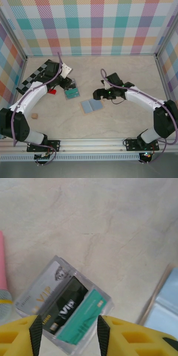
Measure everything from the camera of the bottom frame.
What's the physical length of the teal card seen at (85, 316)?
roughly 87 mm
Say the depth of the black VIP card seen at (67, 306).
roughly 223 mm
Estimate how far from the lens the silver VIP card seen at (39, 291) is.
roughly 213 mm
How far does the teal card seen at (85, 316) lie from the point of view of this shot?
roughly 225 mm
How far is the black VIP card seen at (67, 306) from the silver VIP card seen at (39, 291)?
roughly 48 mm
